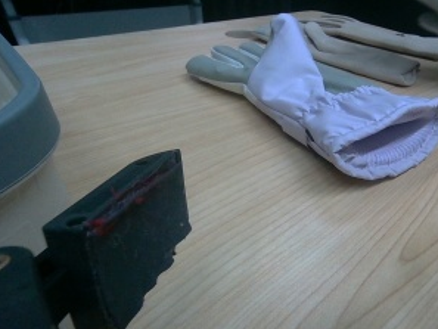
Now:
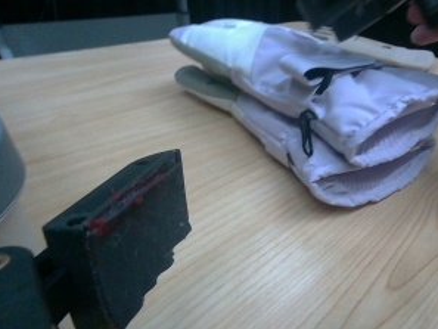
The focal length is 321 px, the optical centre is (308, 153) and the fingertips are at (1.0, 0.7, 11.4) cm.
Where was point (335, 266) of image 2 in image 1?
[349, 238]
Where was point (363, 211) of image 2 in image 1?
[380, 186]
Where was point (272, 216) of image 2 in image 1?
[287, 190]
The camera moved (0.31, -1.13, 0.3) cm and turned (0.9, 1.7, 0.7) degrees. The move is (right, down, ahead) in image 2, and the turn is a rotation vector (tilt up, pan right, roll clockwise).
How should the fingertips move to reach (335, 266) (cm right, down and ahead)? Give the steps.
Same point in image 1: (349, 238)
Lens distortion: small
Without the rotation = (349, 238) rotated by (-0.9, -1.7, -0.7) degrees = (341, 243)
Disparity in y = 243 - 266 = -23 px
Pixels from centre = 243 - 153 = 90 px
Depth = (focal length × move down - pixels from centre × move ahead) / disparity = (321 × (-1.13) - 90 × 0.3) / (-23) = (-362.73 - 27) / (-23) = -389.73 / (-23) = 16.9 cm
Right of the camera = (x - centre x) × depth / focal length = (335 - 308) × 16.9 / 321 = 1.4 cm
Down from the camera = (y - centre y) × depth / focal length = (266 - 153) × 16.9 / 321 = 5.9 cm
Offset = (right, down, depth) - fingertips = (1.4, 5.9, 16.9) - (1.0, 0.7, 11.4) = (0.4, 5.2, 5.5) cm
If I closed now, would that point be between the fingertips? no
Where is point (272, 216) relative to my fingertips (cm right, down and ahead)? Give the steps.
Same point in image 1: (287, 190)
Lens distortion: small
Without the rotation = (287, 190) rotated by (-0.9, -1.7, -0.7) degrees = (278, 196)
Disparity in y = 196 - 216 = -20 px
Pixels from centre = 196 - 153 = 43 px
Depth = (focal length × move down - pixels from centre × move ahead) / disparity = (321 × (-1.13) - 43 × 0.3) / (-20) = (-362.73 - 12.9) / (-20) = -375.63 / (-20) = 18.8 cm
Right of the camera = (x - centre x) × depth / focal length = (272 - 308) × 18.8 / 321 = -2.1 cm
Down from the camera = (y - centre y) × depth / focal length = (216 - 153) × 18.8 / 321 = 3.7 cm
Offset = (right, down, depth) - fingertips = (-2.1, 3.7, 18.8) - (1.0, 0.7, 11.4) = (-3.1, 3.0, 7.4) cm
If I closed now, would that point be between the fingertips? no
